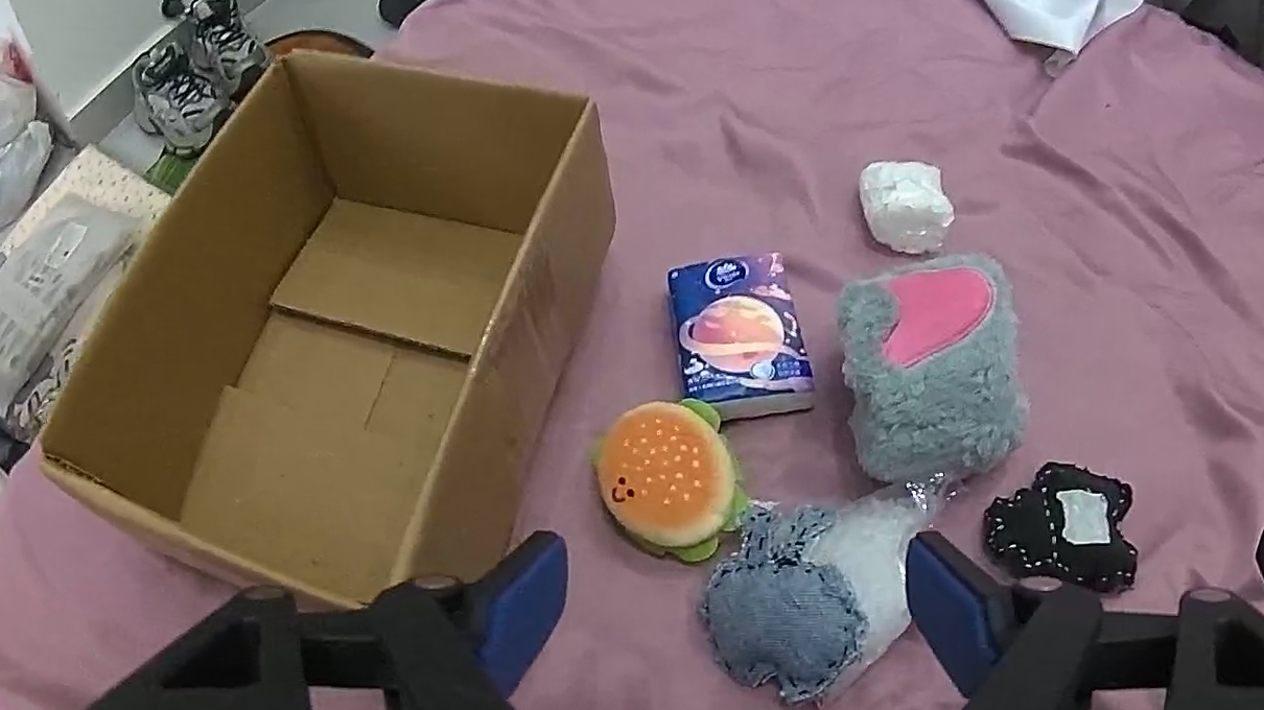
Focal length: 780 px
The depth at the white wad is 0.347 m.
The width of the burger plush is 0.049 m.
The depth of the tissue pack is 0.313 m.
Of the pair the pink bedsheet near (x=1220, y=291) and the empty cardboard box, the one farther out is the pink bedsheet.
